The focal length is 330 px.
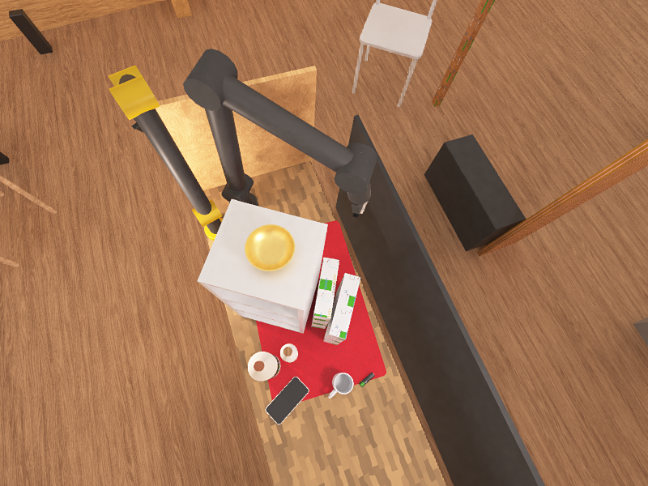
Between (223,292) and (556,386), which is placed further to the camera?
(556,386)

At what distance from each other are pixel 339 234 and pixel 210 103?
2.630 ft

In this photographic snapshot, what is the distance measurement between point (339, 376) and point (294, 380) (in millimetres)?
173

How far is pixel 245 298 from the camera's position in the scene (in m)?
0.954

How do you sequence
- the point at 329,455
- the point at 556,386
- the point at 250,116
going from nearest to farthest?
1. the point at 250,116
2. the point at 329,455
3. the point at 556,386

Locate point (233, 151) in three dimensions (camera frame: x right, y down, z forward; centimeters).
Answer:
(-29.0, -29.2, 104.9)

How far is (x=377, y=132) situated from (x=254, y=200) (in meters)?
1.427

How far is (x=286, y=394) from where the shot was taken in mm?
1213

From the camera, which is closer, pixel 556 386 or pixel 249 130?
pixel 249 130

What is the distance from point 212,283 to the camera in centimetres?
77.8

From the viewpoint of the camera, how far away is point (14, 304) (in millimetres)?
1902

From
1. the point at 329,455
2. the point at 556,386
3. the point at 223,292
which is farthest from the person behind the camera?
the point at 556,386

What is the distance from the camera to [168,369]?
6.004 feet

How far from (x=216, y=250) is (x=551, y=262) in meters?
2.281

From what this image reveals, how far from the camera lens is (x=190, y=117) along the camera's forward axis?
110.0 centimetres

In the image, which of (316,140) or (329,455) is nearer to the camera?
(316,140)

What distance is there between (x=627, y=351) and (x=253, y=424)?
228.8 centimetres

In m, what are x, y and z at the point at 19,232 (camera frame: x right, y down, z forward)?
(-1.920, -0.069, 2.058)

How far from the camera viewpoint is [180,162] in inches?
39.69

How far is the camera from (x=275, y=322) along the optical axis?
129.5cm

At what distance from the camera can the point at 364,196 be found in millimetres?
1000

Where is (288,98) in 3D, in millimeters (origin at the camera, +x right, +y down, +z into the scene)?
(-127, -522, 1181)

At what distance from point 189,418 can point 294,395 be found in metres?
0.895
